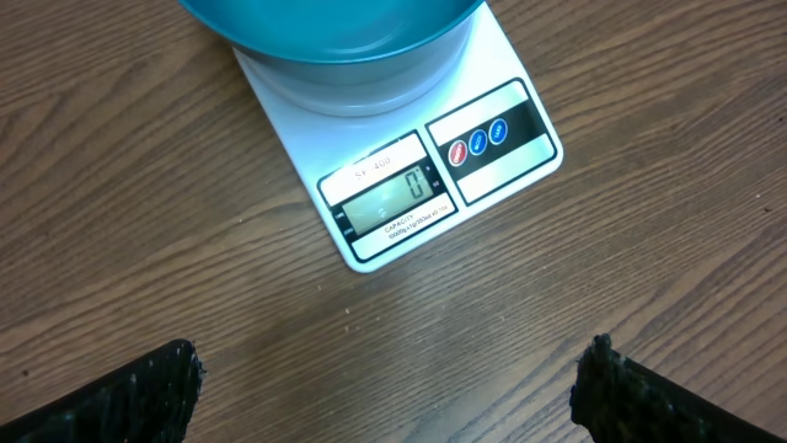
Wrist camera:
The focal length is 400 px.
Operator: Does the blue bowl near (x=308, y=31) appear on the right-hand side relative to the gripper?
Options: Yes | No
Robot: No
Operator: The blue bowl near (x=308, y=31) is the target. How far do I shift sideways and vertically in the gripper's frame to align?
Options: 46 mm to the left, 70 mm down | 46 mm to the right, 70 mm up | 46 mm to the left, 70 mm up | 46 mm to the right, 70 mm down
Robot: 46 mm to the left, 70 mm up
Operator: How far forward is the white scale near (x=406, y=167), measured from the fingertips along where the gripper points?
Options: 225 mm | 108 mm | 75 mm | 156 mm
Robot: 156 mm
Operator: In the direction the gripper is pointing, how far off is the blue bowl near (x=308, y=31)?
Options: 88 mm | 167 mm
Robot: 167 mm
